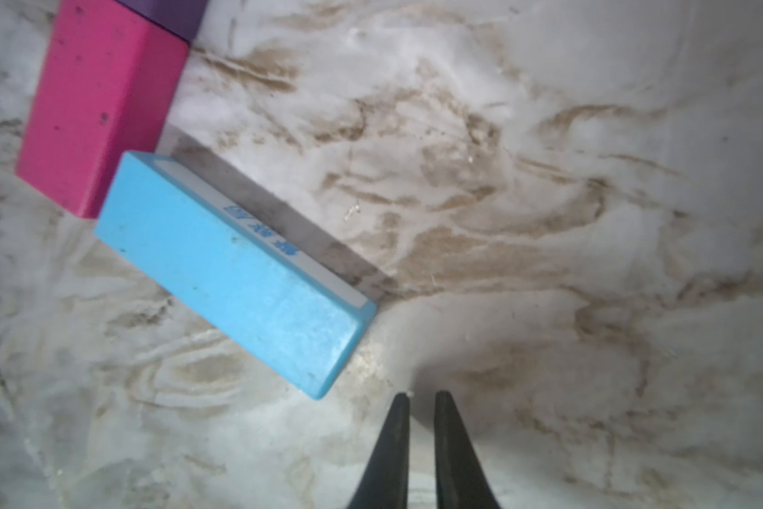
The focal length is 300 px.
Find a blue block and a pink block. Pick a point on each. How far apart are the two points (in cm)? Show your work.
Blue block: at (298, 317), depth ≈ 8.9 cm
Pink block: at (114, 62), depth ≈ 8.8 cm
Gap in the image plane ≈ 8.7 cm
Depth gap = 8.9 - 8.8 = 0.1 cm
Straight-line distance = sqrt(gap in the image plane^2 + depth gap^2) = sqrt(8.7^2 + 0.1^2) = 8.7 cm
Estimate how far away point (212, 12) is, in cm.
9.7
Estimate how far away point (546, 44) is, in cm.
8.4
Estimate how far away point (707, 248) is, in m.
0.084
